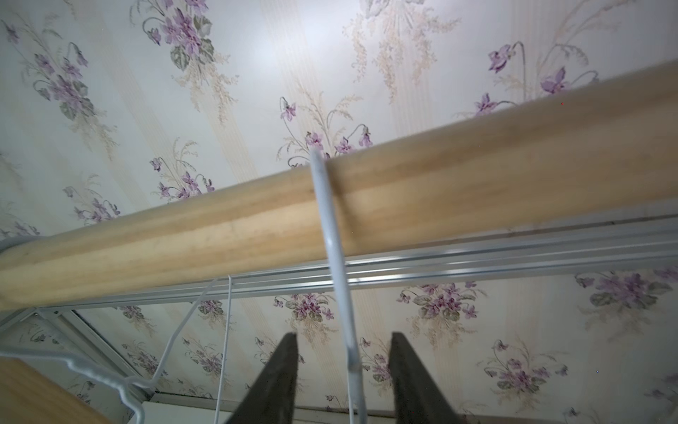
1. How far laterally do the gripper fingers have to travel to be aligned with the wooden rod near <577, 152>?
Just about 4.8 cm right.
